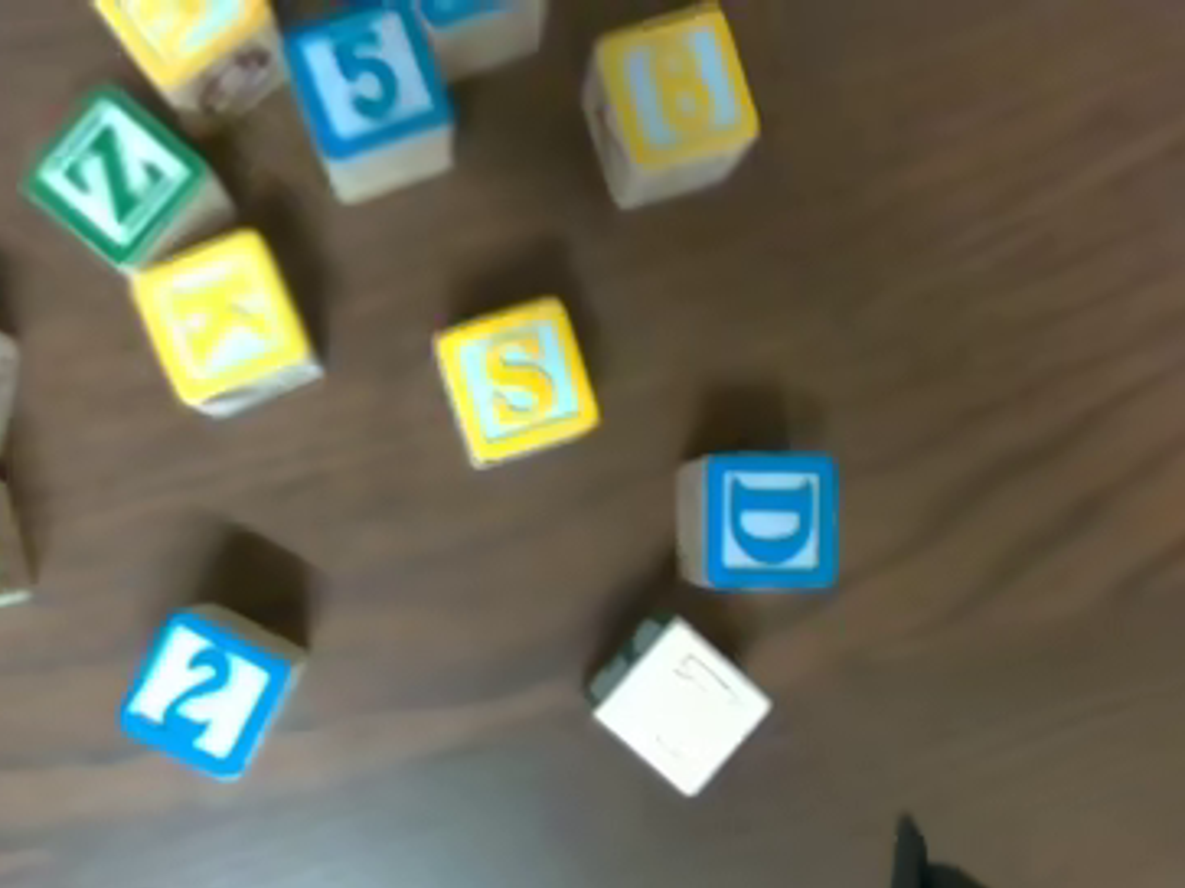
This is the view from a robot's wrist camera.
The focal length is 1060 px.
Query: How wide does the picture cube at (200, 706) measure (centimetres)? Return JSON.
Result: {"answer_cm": 3}
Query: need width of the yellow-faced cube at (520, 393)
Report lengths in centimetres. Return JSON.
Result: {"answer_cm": 3}
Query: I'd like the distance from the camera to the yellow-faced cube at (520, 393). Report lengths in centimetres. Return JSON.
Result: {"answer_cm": 24}
